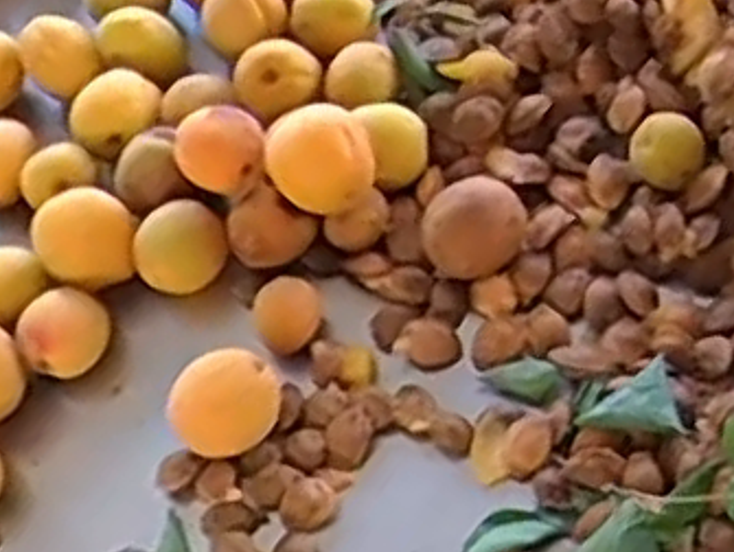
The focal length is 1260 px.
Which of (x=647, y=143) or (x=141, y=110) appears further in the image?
(x=141, y=110)

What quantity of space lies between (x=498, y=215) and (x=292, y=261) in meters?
0.10

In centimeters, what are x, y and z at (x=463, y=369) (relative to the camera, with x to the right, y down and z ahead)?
(4.5, 4.4, 59.0)

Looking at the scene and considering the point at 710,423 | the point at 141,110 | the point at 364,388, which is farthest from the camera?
the point at 141,110

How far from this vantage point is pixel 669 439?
52.8 cm

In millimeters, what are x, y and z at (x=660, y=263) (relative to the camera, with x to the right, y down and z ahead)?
(139, -6, 588)

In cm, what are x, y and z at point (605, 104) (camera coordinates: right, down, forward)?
(12.2, -8.8, 64.0)

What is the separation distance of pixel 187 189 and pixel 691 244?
0.808ft

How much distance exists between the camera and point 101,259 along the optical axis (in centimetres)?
62.5

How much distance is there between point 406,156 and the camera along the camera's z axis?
0.63 meters

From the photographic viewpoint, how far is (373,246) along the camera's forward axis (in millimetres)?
621

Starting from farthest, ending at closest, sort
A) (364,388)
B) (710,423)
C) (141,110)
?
(141,110), (364,388), (710,423)

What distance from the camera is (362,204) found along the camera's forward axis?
0.61 m

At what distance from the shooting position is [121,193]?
2.131ft

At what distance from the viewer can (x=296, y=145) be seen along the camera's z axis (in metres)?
0.59

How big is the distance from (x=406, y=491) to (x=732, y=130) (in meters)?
0.23

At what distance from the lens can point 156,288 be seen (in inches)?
24.61

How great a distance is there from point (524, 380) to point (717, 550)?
12.4cm

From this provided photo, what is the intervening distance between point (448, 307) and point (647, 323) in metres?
0.09

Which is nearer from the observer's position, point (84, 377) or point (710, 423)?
point (710, 423)

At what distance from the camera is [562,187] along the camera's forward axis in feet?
2.02

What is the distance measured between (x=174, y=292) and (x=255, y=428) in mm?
90
